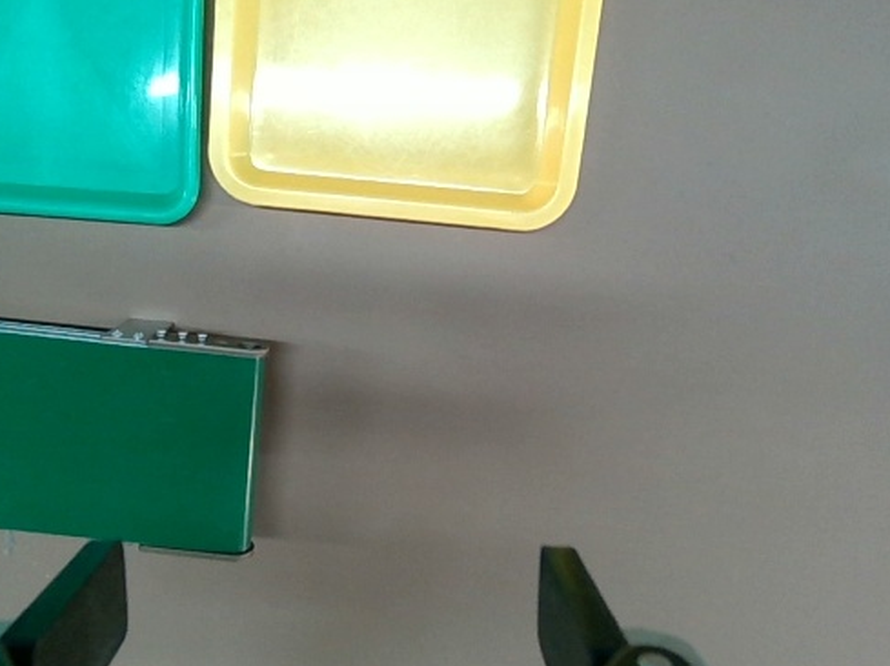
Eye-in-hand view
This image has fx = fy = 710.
The gap between the jaw tips and the long dark green conveyor belt at pixel <15, 423> is about 41.6cm.
In this image, the yellow tray at pixel <390, 210> sits on the gripper's right.
From where the picture was taken, the yellow tray at pixel <390, 210> is about 51.6cm away.
